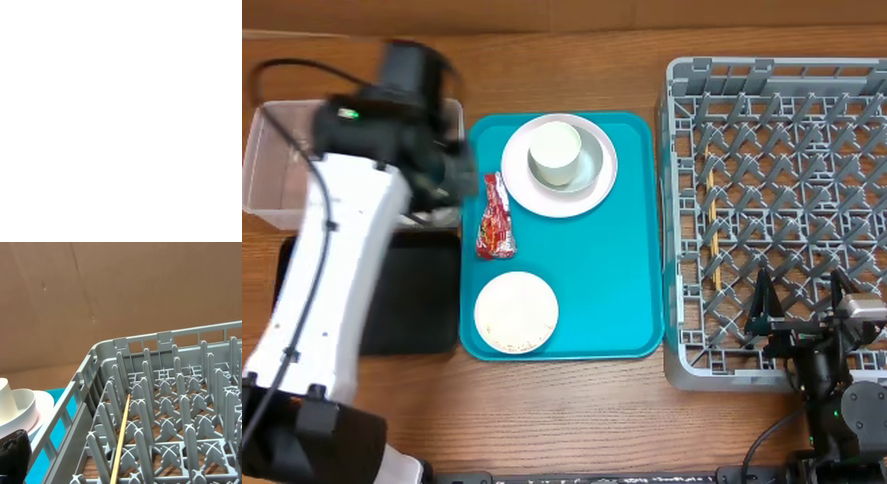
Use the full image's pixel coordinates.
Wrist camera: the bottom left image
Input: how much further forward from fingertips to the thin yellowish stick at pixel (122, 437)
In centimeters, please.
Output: 16.3 cm
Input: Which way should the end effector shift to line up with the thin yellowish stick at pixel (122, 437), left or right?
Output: left
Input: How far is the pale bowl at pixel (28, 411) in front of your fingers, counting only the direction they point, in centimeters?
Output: 23.8 cm
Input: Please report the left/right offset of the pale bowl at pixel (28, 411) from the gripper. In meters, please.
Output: 0.185 m to the left
